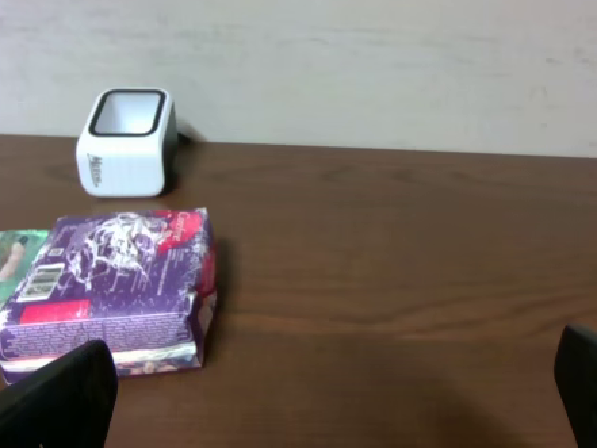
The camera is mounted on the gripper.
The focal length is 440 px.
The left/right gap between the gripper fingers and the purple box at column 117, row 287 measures 5 inches left.
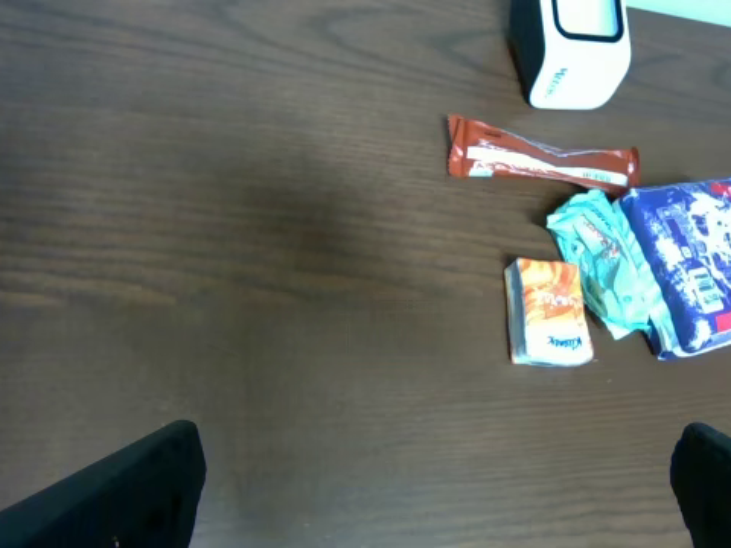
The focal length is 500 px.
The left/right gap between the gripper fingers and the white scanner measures 4 inches right.
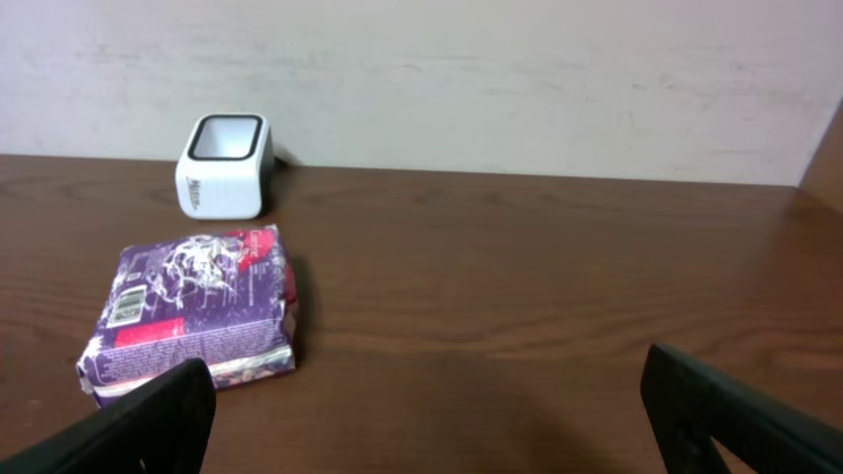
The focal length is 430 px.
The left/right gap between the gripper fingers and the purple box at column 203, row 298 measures 5 inches left.
